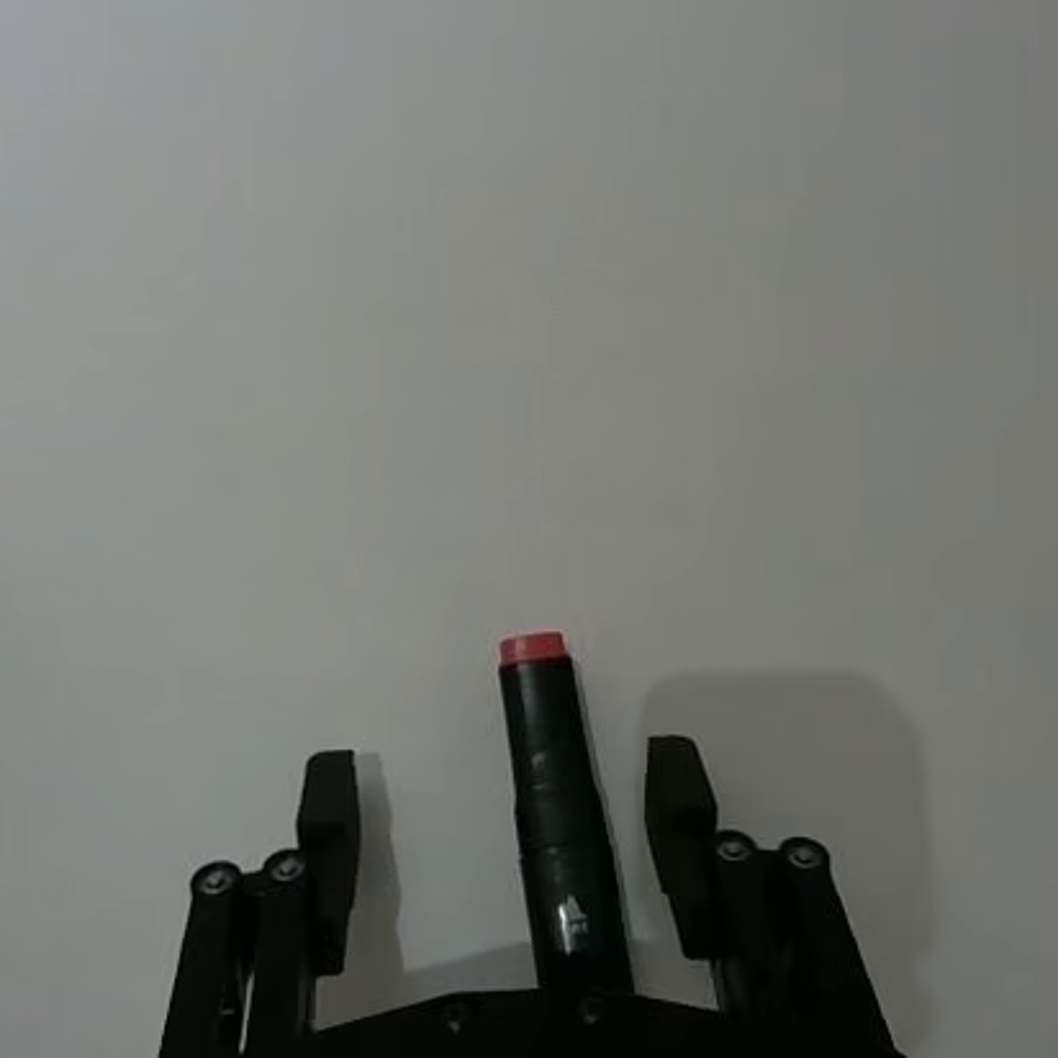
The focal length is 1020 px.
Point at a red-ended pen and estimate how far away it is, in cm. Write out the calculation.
Position in the image: (571, 882)
Edge pixels: (518, 821), (601, 808)
Size in the image = √((601 − 518)² + (821 − 808)²) = 84 px
Actual size ≈ 1.5 cm
Depth = focal length × actual size ÷ size in the image = 1020 × 1.5 ÷ 84 = 18.2 cm
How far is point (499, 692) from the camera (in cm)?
20.1
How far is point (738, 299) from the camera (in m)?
0.233
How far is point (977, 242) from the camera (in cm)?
23.8
